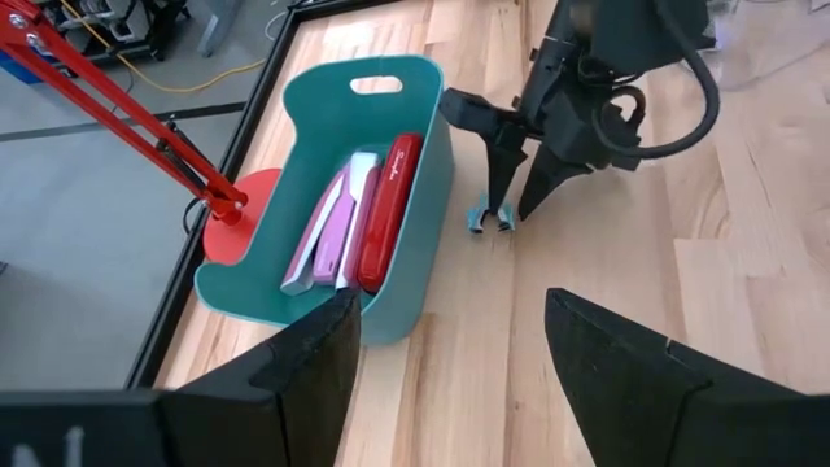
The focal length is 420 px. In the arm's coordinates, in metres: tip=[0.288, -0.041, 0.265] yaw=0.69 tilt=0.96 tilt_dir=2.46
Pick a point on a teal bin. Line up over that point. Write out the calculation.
Teal bin: pixel (346, 121)
Spot straight below the gripper: (528, 445)
Offset right in the image ~ -0.151 m
Offset up in the image ~ 0.335 m
Image right, in the arm's axes = (cos(yaw), sin(yaw)) = (cos(0.69), sin(0.69)) = (0.771, 0.637)
Image up, in the arm's axes = (-sin(yaw), cos(yaw)) = (-0.637, 0.771)
Move = offset right * image right + offset up * image up = -0.151 * (0.771, 0.637) + 0.335 * (-0.637, 0.771) = (-0.330, 0.162) m
New position = tip + move = (0.288, -0.041) + (-0.330, 0.162) = (-0.042, 0.121) m
Length of the move = sqrt((-0.330)**2 + 0.162**2) = 0.368 m
Lined up before the move (within 0.02 m)? 0.368 >= 0.02, so no
